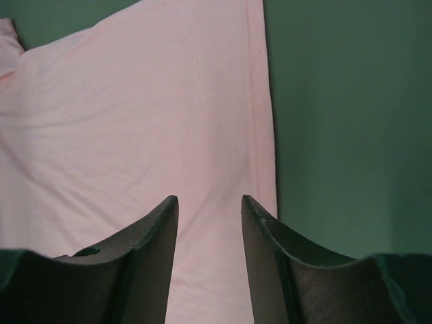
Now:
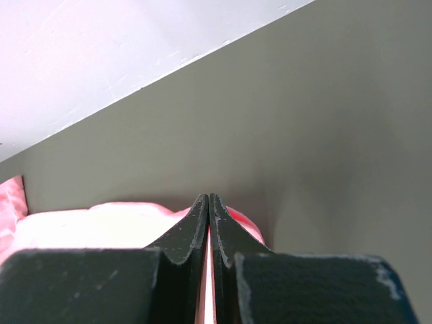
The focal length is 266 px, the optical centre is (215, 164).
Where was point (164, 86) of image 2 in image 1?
out of view
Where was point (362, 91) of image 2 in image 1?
out of view
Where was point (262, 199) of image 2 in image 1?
out of view
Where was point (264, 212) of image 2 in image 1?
out of view
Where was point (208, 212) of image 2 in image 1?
on the gripper
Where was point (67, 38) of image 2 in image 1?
out of view
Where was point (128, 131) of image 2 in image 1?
out of view
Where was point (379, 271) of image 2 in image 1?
on the gripper
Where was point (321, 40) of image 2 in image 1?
out of view
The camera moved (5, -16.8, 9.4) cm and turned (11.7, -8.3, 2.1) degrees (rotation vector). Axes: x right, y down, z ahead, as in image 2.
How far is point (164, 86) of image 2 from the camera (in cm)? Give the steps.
Same point in image 1: out of view, so can't triangulate
Depth by eye ≈ 26.8 cm
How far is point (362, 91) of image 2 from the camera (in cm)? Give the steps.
Same point in image 1: out of view, so can't triangulate
Depth by eye ≈ 15.9 cm
